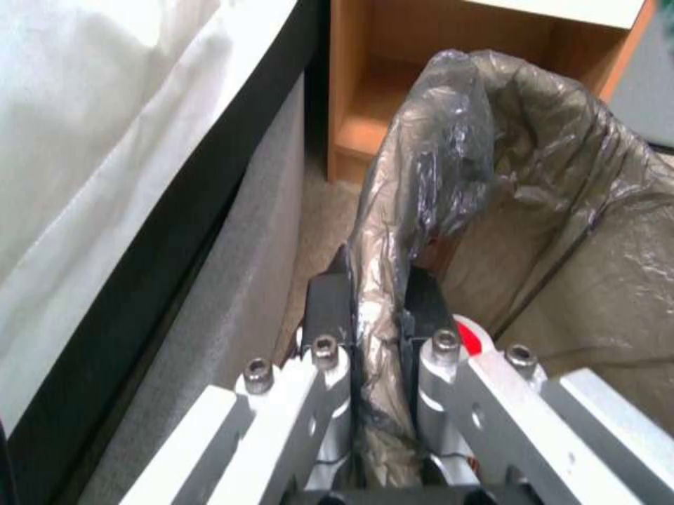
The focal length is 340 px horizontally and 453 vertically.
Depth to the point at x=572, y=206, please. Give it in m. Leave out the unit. 0.17
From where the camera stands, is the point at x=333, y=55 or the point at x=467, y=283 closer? point at x=467, y=283
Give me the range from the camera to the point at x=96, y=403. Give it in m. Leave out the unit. 0.21
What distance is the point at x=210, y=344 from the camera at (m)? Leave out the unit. 0.30
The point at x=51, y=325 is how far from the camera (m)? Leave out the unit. 0.15
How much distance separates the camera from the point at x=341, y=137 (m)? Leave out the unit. 0.64
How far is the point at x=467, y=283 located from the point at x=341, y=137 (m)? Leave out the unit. 0.47
